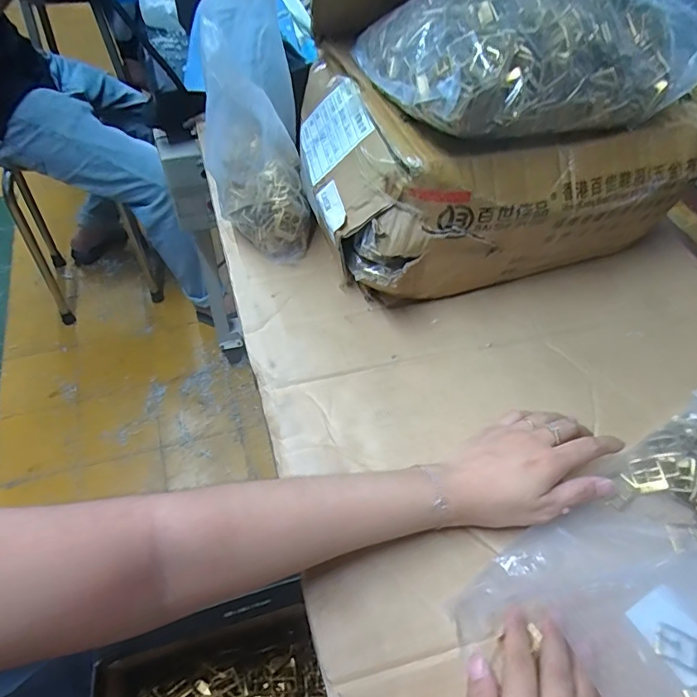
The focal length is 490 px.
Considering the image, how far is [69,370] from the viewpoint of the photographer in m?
1.289

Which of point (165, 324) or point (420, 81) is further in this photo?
point (165, 324)

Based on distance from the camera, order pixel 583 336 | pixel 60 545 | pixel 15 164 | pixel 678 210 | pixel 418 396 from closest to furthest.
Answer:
1. pixel 60 545
2. pixel 418 396
3. pixel 583 336
4. pixel 15 164
5. pixel 678 210

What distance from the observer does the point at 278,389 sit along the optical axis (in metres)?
0.456

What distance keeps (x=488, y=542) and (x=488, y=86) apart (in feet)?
1.153

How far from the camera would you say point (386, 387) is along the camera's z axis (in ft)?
1.517

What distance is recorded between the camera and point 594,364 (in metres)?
0.496

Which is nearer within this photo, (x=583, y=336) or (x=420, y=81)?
(x=420, y=81)

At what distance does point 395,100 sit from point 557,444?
0.333m

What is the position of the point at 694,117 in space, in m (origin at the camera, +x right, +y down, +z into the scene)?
(0.329, -0.219, 0.507)

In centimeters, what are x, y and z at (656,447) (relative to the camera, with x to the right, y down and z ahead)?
(26.0, 8.5, 42.7)

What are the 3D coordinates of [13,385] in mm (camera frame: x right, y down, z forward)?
(-909, 101, 1265)

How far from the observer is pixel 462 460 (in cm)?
38.6

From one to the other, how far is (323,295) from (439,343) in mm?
133

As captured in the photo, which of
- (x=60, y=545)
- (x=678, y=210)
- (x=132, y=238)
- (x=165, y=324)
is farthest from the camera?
(x=678, y=210)

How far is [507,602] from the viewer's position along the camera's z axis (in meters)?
0.349

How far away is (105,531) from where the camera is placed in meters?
0.241

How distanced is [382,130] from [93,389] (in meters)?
1.118

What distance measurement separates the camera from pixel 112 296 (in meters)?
1.482

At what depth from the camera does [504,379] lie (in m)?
0.482

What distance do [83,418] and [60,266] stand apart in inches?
22.38

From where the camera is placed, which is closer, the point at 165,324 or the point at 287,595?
the point at 287,595

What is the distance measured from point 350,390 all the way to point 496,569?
0.627ft
